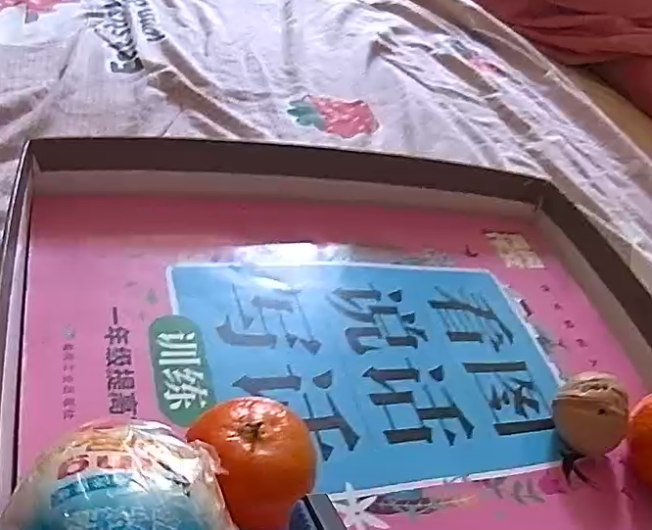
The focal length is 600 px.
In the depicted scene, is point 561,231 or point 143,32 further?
point 143,32

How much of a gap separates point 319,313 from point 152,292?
0.221 feet

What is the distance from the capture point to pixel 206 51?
431 mm

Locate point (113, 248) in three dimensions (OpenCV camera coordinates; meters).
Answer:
(-0.088, -0.008, 0.241)

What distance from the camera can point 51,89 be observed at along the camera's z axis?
33.1 centimetres

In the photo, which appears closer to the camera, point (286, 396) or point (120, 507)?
point (120, 507)

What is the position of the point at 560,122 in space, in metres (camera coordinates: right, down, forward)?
(0.238, -0.141, 0.557)

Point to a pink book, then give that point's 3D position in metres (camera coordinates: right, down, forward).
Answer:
(79, 286), at (-0.094, 0.007, 0.219)

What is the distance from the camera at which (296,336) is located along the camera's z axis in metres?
0.230

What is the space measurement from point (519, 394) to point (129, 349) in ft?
0.523

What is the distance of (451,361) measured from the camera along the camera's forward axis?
0.246 m

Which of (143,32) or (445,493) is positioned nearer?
(445,493)

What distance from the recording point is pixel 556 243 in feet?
1.147

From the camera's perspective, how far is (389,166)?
1.055 ft

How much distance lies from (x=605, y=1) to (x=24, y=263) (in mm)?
852

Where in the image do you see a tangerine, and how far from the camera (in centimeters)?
[256, 462], 15.0 centimeters

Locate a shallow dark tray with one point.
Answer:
(256, 158)

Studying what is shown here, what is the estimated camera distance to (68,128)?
0.304 metres

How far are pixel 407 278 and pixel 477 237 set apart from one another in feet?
0.233

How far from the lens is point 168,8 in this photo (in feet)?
1.598
